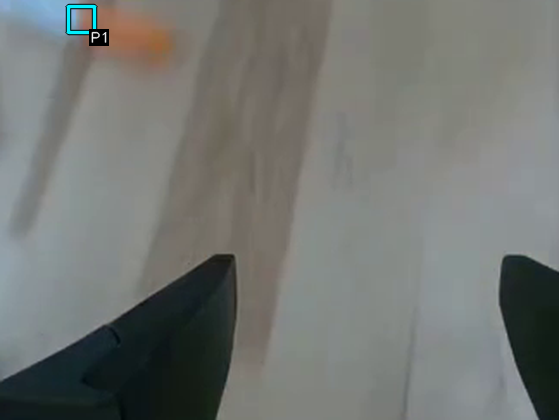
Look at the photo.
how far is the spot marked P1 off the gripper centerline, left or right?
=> left 10.3 cm
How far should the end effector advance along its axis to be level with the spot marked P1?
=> 13.2 cm
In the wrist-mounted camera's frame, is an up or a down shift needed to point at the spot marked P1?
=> up
